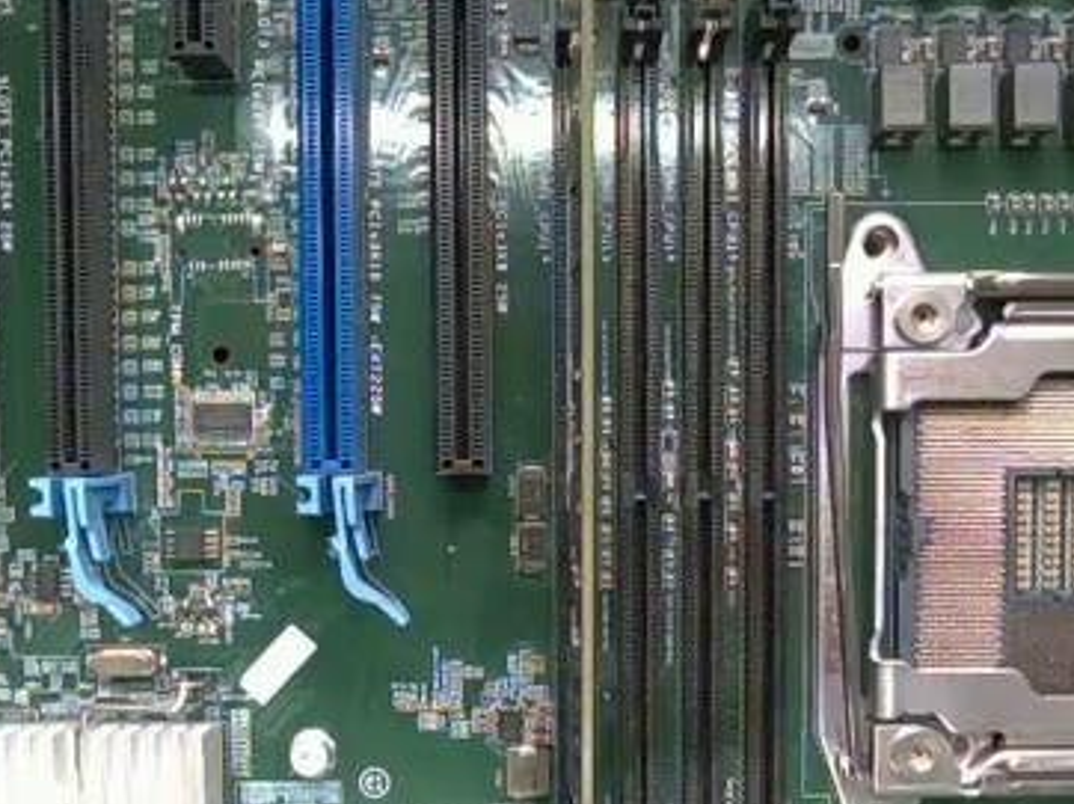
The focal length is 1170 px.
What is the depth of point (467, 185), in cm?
18.6
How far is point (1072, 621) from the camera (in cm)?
18.7
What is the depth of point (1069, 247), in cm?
18.8
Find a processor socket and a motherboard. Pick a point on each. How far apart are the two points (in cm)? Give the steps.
Processor socket: at (1054, 449), depth: about 18.6 cm
Motherboard: at (461, 324), depth: about 18.8 cm
Difference in the image plane: about 9.7 cm
Depth difference = 18.8 - 18.6 = 0.2 cm
Distance = sqrt(difference in the image plane^2 + depth difference^2) = sqrt(9.7^2 + 0.2^2) = 9.7 cm
